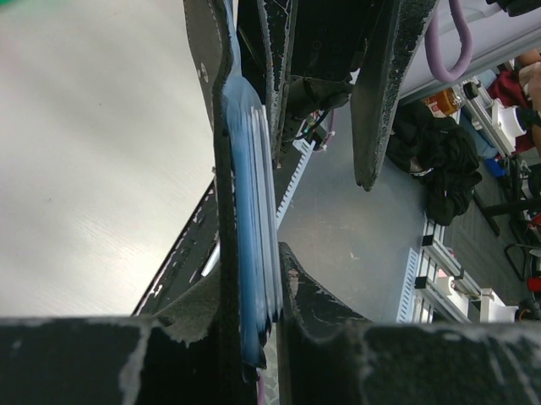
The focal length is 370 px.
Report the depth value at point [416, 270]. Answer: approx. 31.9in
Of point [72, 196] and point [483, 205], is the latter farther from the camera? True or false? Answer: true
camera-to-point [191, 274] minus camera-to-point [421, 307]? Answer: approx. -12.9in
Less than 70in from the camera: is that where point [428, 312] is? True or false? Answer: true
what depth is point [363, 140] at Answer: approx. 5.7in
